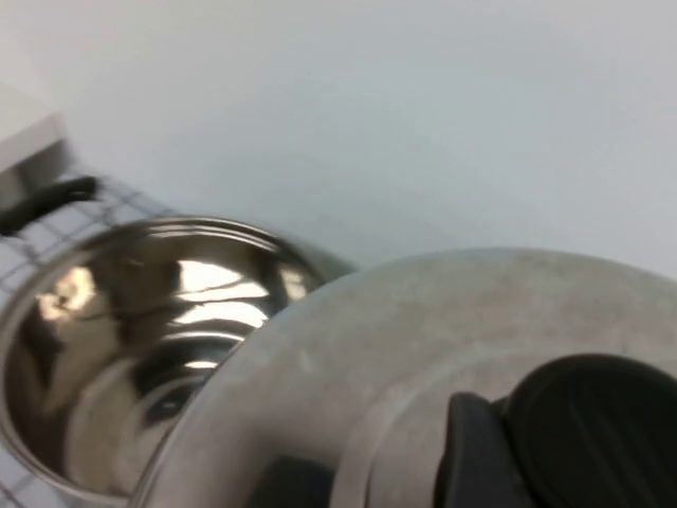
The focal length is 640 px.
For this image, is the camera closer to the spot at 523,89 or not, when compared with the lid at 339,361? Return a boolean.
False
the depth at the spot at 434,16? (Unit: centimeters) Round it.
39 centimeters
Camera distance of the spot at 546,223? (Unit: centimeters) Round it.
43 centimeters
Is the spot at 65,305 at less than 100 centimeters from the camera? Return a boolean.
True
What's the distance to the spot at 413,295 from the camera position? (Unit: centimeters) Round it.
21 centimeters
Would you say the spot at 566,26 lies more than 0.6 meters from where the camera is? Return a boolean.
False
